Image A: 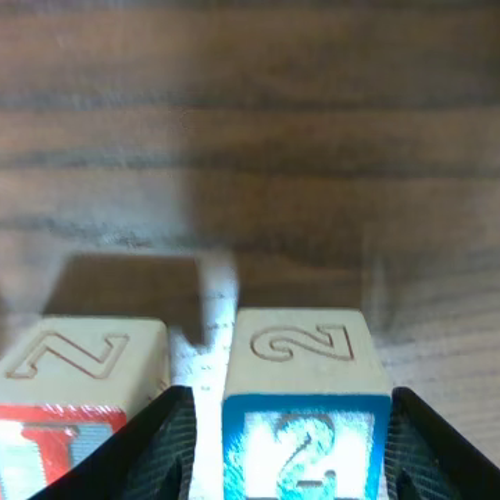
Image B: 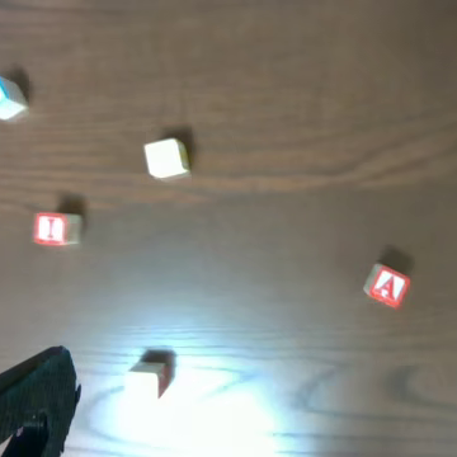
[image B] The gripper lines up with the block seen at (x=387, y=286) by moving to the right.
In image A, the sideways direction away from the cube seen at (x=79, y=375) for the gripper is right.
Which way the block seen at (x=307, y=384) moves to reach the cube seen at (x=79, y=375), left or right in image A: left.
